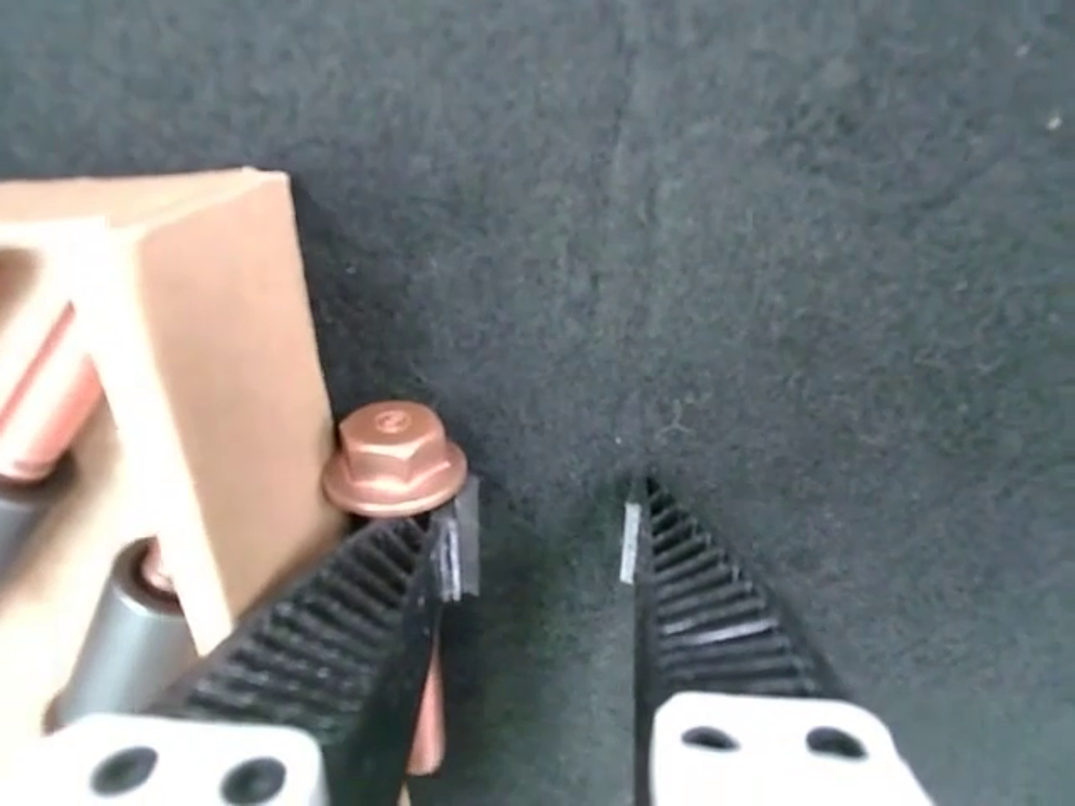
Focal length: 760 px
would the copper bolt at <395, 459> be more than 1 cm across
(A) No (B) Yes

B

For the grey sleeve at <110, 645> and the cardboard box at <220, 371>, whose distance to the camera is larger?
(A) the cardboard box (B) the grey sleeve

B

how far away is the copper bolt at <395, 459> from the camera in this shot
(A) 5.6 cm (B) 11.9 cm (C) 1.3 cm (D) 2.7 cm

B

